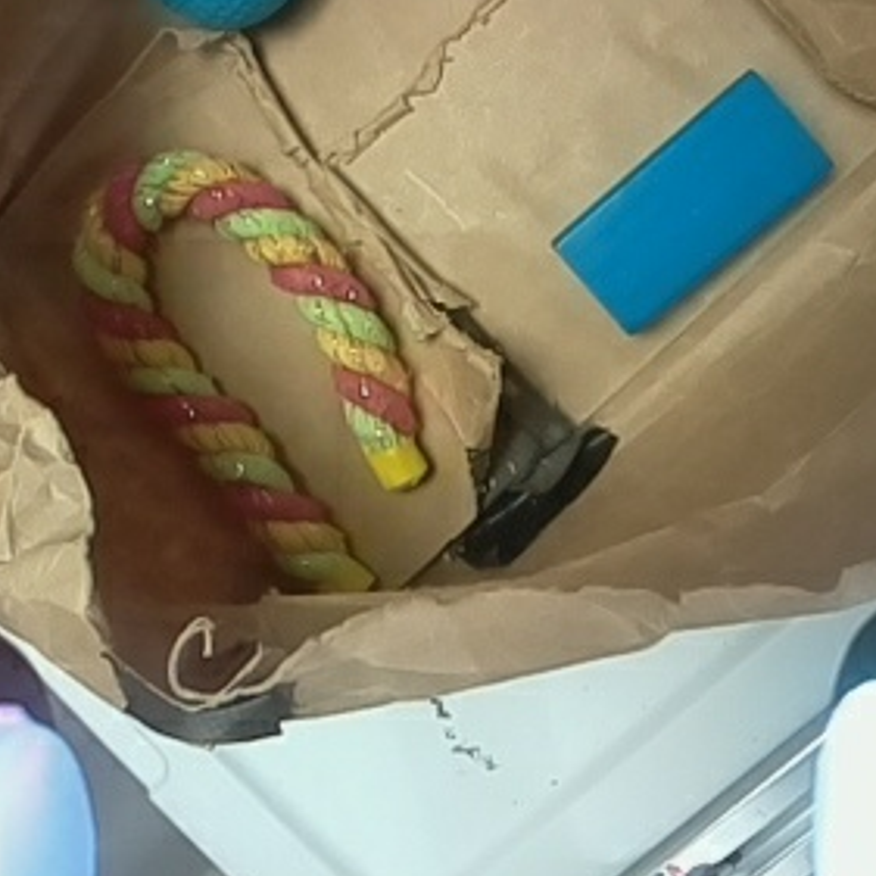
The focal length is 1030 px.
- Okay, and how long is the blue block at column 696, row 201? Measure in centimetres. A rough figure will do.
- 6cm.
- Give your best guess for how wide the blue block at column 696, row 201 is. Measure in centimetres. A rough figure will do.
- 3cm.
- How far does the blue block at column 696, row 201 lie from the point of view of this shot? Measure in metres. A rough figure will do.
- 0.24m.
